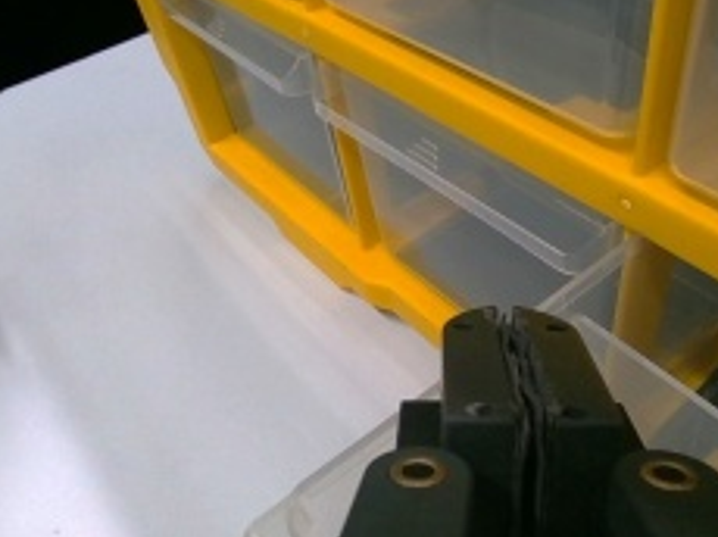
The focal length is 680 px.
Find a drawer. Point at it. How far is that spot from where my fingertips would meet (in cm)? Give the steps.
Where the fingertips would meet: pixel (489, 352), depth ≈ 11.2 cm
Drawer: pixel (260, 60), depth ≈ 23.2 cm
Forward = object depth - fingertip depth = 23.2 - 11.2 = 12.0 cm
Right of the fingertips ≈ -6.9 cm
Down from the fingertips ≈ -9.3 cm
Straight-line distance = sqrt(forward^2 + right^2 + down^2) = sqrt(12.0^2 + (-6.9)^2 + (-9.3)^2) = 16.7 cm
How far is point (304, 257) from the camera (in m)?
0.311
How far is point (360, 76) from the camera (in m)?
0.194
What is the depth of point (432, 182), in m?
0.182
